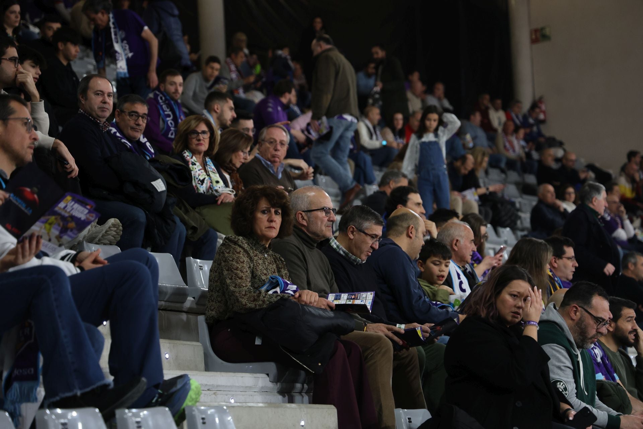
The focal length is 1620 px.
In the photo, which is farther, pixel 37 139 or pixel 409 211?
pixel 409 211

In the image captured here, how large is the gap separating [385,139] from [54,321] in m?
14.2

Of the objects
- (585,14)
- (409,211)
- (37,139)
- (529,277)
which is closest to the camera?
(37,139)

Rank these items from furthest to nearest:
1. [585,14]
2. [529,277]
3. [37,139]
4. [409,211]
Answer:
1. [585,14]
2. [409,211]
3. [529,277]
4. [37,139]

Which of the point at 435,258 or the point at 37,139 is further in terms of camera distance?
the point at 435,258

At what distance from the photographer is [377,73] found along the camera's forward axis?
2087 centimetres

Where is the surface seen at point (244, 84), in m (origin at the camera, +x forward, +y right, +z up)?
(17.27, -0.82, 1.38)

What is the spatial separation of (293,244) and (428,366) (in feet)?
3.85

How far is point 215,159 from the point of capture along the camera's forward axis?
930cm

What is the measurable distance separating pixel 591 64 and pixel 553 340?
2096 centimetres

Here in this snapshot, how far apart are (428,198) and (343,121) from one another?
0.97 metres

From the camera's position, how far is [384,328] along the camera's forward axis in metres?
6.72

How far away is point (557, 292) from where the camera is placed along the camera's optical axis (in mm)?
8727

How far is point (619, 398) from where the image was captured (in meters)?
7.52

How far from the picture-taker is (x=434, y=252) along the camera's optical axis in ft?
28.0

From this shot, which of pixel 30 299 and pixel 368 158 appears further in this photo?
pixel 368 158

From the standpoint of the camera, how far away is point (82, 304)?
444 cm

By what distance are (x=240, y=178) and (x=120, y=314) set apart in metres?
4.95

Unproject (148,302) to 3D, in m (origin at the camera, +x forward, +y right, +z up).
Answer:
(4.46, -0.48, -0.24)

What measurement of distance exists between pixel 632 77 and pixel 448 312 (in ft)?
64.8

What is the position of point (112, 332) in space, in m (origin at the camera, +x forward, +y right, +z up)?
(4.41, -0.57, -0.32)

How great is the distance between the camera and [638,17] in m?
26.5

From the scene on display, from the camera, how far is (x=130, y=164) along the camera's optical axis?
23.7 feet
